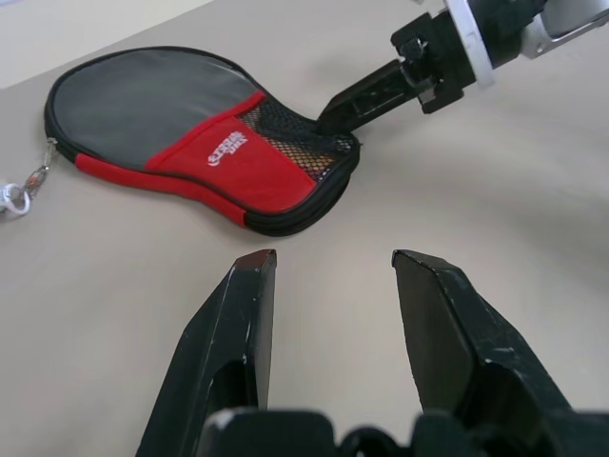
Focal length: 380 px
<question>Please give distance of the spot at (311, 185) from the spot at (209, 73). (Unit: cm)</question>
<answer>17.8 centimeters.</answer>
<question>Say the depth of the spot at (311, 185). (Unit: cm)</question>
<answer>26.1 centimeters.</answer>
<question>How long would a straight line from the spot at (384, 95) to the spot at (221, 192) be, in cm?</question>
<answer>13.0 centimeters.</answer>
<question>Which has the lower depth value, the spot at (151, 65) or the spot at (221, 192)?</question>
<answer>The spot at (221, 192).</answer>
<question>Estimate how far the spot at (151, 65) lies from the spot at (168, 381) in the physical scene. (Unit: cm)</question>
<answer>36.7 centimeters.</answer>
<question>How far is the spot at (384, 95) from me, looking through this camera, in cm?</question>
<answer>25.8 centimeters.</answer>
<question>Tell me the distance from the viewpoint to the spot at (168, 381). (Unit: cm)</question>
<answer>6.3 centimeters.</answer>
